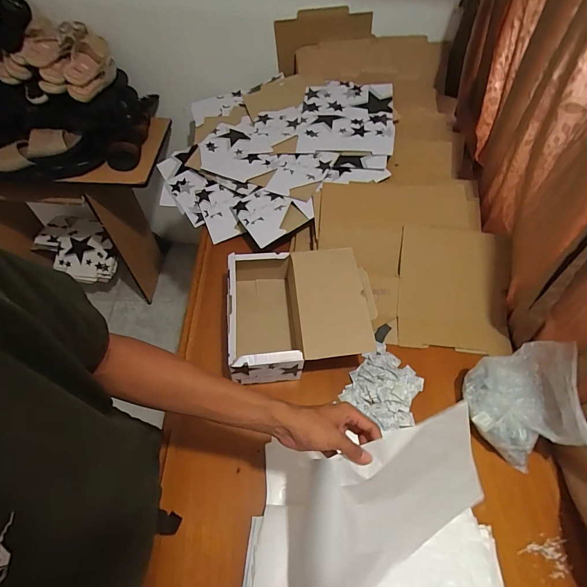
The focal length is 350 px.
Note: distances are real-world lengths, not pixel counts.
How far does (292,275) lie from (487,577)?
2.213ft

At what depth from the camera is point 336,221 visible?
3.150 feet

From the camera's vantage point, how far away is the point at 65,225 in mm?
1753

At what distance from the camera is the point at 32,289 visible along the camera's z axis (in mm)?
291

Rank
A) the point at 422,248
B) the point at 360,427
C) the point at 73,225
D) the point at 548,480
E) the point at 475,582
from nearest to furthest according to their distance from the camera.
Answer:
the point at 360,427 < the point at 475,582 < the point at 548,480 < the point at 422,248 < the point at 73,225

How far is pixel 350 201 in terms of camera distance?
0.96 metres

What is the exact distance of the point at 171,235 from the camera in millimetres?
2043

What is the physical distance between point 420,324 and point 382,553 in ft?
1.66

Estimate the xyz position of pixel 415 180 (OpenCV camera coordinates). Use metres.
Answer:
(0.344, -0.317, 1.001)

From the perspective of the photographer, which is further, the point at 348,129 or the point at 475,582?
the point at 348,129

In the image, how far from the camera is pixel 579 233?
2.000ft

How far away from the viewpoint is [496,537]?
0.59 meters

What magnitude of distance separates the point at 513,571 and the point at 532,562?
4.3cm

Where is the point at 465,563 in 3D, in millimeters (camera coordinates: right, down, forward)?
(284, 445, 549)

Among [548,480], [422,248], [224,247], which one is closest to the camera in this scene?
[548,480]

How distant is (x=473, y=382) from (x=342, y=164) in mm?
679

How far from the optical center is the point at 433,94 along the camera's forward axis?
4.218ft

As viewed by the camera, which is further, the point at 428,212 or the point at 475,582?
the point at 428,212

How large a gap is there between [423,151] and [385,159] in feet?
0.48

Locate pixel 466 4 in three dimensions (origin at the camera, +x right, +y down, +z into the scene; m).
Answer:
(0.540, -0.895, 1.130)

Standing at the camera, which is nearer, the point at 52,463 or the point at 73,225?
the point at 52,463

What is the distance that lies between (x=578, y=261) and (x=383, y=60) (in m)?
1.01

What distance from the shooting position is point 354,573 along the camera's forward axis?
1.515 ft
